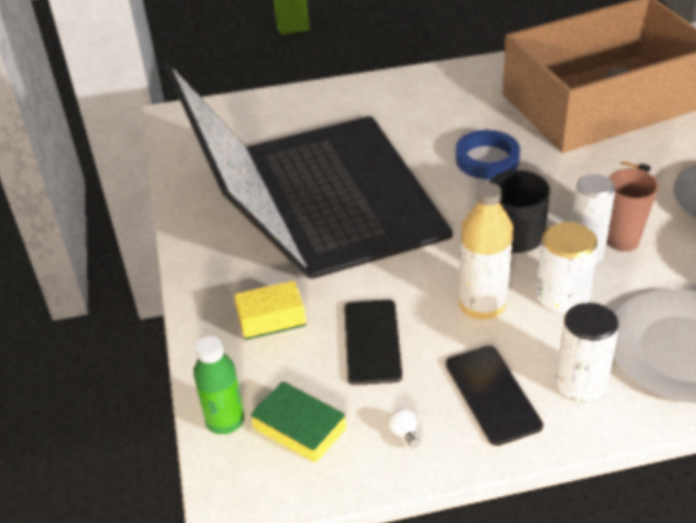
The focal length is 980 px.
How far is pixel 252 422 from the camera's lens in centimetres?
124.9

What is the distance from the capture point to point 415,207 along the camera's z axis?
1527mm

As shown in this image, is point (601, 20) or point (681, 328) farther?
point (601, 20)

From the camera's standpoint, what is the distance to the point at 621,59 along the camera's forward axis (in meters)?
1.825

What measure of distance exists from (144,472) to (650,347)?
1.235m

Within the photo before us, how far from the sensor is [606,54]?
1.802 metres

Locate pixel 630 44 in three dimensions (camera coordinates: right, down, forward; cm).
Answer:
(52.3, -40.2, 181.0)

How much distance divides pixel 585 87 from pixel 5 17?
49.95 inches

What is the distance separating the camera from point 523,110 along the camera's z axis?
1710 mm

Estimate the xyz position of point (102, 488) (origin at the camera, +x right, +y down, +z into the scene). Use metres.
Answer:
(-0.522, 0.484, 2.109)

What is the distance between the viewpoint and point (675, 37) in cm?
172.5

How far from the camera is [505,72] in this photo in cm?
173.0

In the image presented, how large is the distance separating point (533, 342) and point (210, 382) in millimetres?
442

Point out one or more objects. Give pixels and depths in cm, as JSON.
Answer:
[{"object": "bottle", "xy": [217, 387], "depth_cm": 117.6}, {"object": "cup", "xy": [630, 210], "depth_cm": 138.2}, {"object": "can", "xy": [566, 265], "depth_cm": 129.5}, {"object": "phone", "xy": [372, 342], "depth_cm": 132.8}]

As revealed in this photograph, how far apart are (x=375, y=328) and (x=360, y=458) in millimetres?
211

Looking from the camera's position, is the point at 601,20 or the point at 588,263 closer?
the point at 588,263

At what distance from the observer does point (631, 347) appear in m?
1.294
